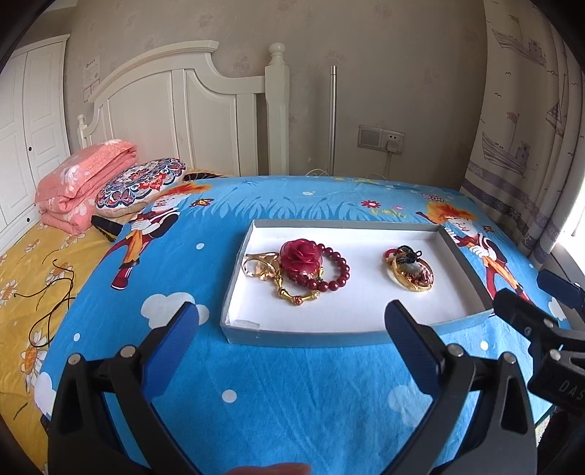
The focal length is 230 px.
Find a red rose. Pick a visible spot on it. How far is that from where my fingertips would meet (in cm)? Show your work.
Where the fingertips would meet: at (291, 299), depth ≈ 13.1 cm
Red rose: at (301, 254), depth ≈ 24.4 cm
Forward = object depth - fingertip depth = 24.4 - 13.1 = 11.3 cm
Right of the fingertips ≈ 1.1 cm
Down from the fingertips ≈ -1.9 cm
Total distance = √(forward² + right² + down²) = √(11.3² + 1.1² + (-1.9)²) = 11.5 cm
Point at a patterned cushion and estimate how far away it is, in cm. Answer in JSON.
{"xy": [128, 192], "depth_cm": 56.0}
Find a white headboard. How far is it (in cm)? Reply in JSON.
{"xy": [167, 101], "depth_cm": 76.1}
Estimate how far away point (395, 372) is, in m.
0.163
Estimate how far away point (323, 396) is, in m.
0.152
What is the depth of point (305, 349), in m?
0.190
